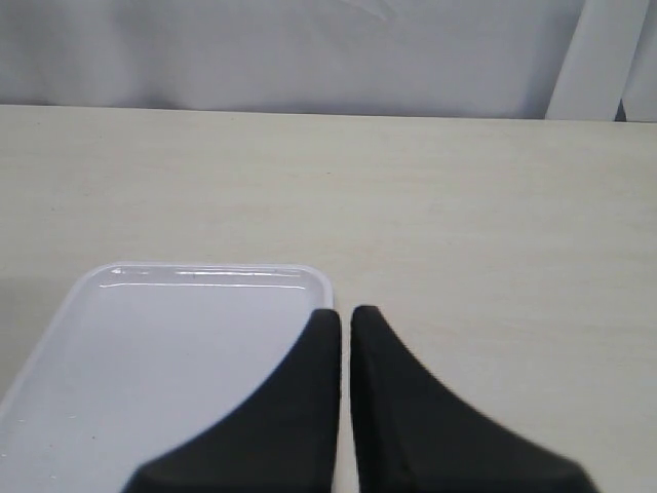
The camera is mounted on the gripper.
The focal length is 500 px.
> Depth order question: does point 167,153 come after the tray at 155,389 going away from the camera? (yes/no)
yes
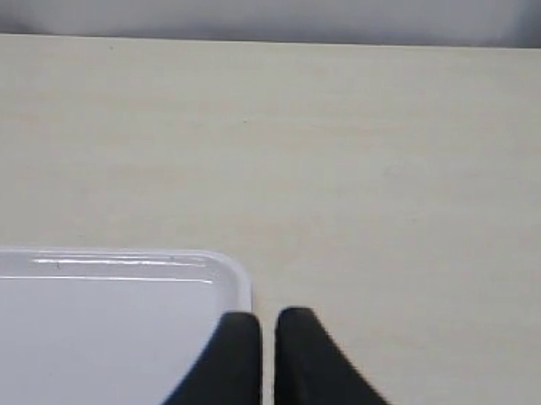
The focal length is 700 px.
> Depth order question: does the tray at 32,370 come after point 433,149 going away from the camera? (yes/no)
no
